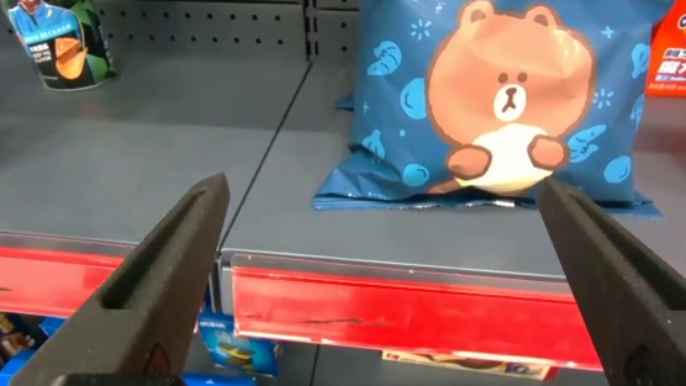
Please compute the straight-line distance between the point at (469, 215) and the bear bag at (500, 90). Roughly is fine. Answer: approximately 81 millimeters
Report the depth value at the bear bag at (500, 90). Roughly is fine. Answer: approximately 205 millimeters
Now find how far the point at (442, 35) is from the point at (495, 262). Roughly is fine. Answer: approximately 124 millimeters
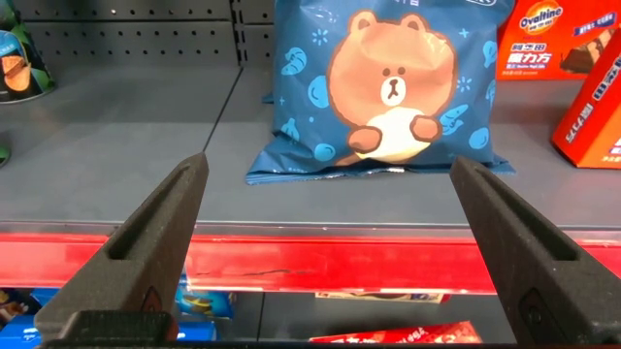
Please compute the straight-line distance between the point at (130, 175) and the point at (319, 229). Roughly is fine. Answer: approximately 166 millimeters
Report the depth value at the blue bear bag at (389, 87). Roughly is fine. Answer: approximately 209 millimeters
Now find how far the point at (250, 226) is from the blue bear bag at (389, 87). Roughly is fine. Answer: approximately 132 millimeters
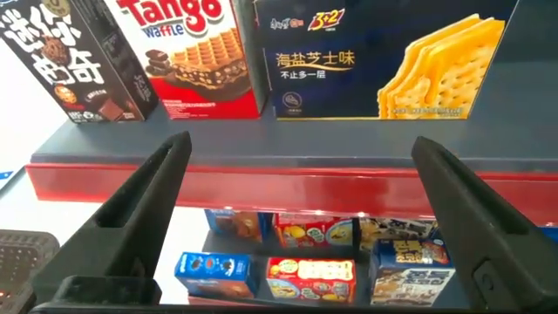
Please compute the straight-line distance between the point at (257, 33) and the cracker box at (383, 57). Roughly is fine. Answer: approximately 98 millimeters
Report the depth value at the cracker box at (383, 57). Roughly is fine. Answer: approximately 199 millimeters
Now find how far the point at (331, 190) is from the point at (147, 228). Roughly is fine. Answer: approximately 153 millimeters
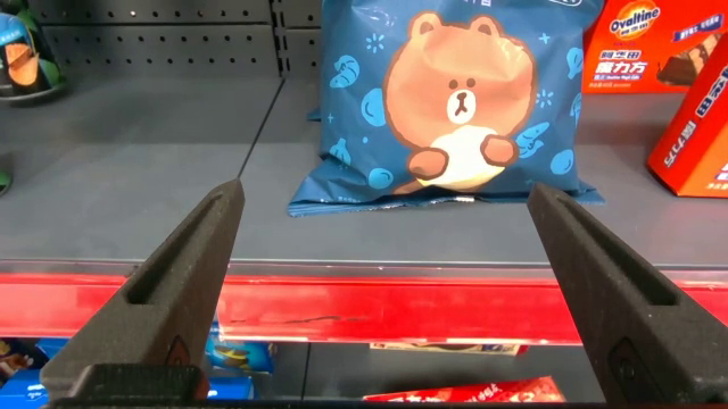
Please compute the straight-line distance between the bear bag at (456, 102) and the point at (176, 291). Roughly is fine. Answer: approximately 176 millimeters
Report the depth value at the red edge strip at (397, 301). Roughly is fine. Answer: approximately 215 millimeters
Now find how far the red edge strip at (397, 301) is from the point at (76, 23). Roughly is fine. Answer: approximately 490 millimeters
